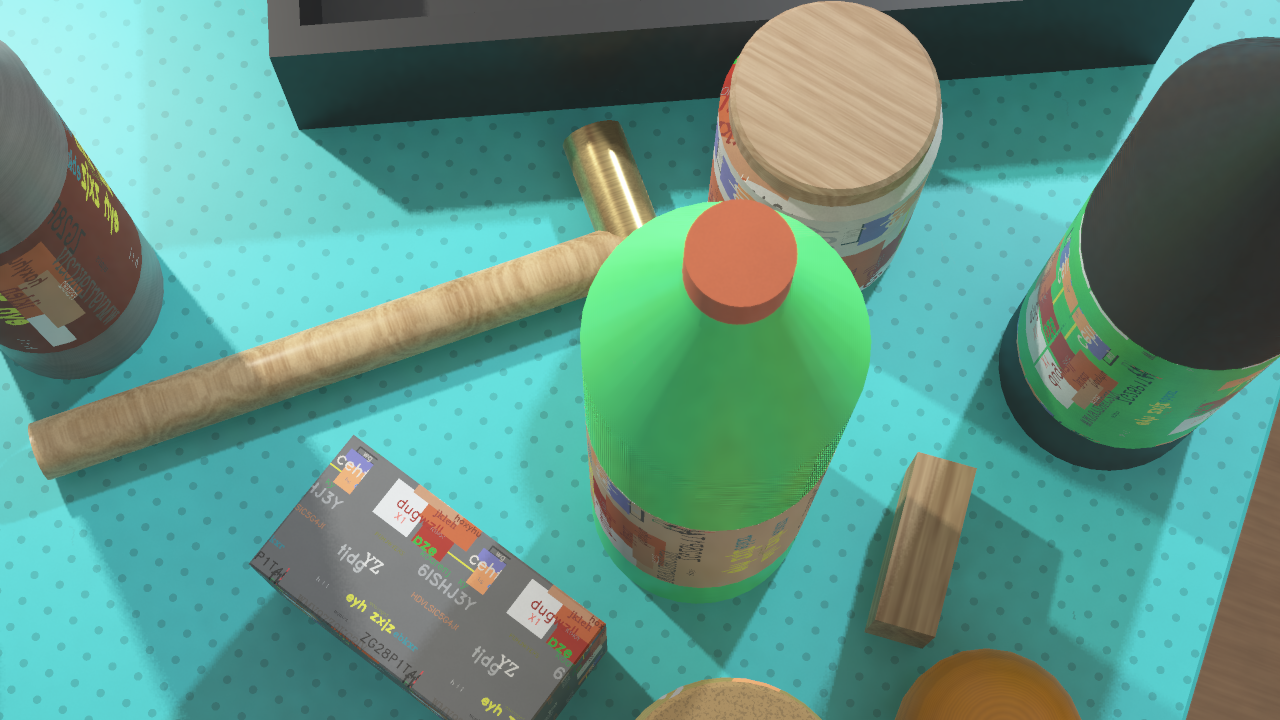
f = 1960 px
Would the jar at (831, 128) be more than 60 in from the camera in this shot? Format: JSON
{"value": false}
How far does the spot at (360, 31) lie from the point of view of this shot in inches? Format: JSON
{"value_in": 31.1}
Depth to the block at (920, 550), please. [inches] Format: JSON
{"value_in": 30.4}
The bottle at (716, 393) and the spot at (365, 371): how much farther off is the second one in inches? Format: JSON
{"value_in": 10.4}
